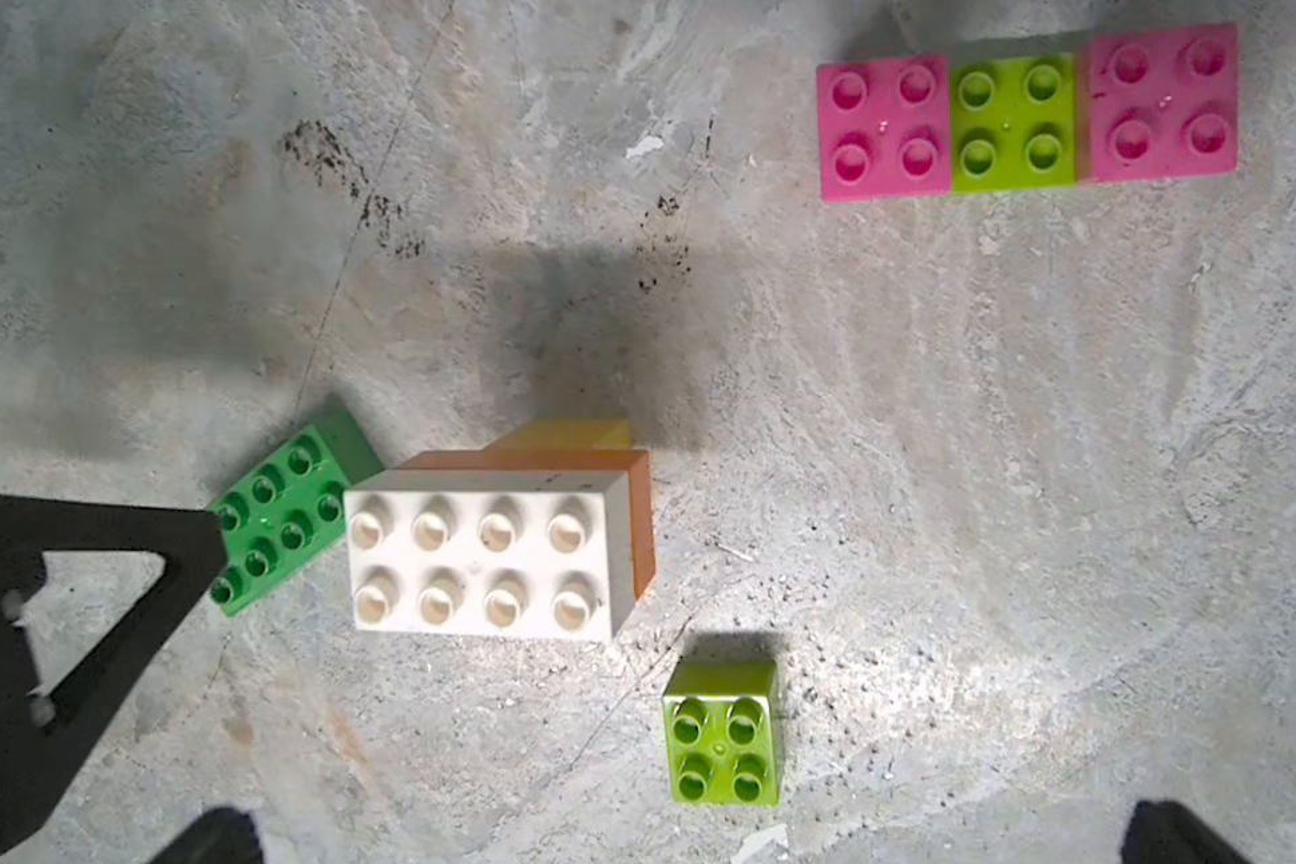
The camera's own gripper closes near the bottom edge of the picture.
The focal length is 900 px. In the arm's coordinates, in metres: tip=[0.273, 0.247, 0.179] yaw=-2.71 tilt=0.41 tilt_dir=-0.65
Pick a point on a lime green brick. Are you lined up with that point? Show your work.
Lime green brick: at (721, 724)
Where the gripper would land: (804, 464)
Offset right in the picture ≈ -0.021 m
Offset up in the picture ≈ -0.069 m
Picture right, in the arm's axes = (cos(yaw), sin(yaw)) = (cos(-2.71), sin(-2.71)) = (-0.908, -0.418)
Picture up, in the arm's axes = (-sin(yaw), cos(yaw)) = (0.418, -0.908)
Move = offset right · picture right + offset up · picture up = -0.021 · (-0.908, -0.418) + (-0.069) · (0.418, -0.908) = (-0.010, 0.071) m
New position = tip + move = (0.273, 0.247) + (-0.010, 0.071) = (0.263, 0.318) m
Length of the move = √((-0.010)² + 0.071²) = 0.072 m
Lined up (within 0.02 m)? 0.072 ≥ 0.02, so no
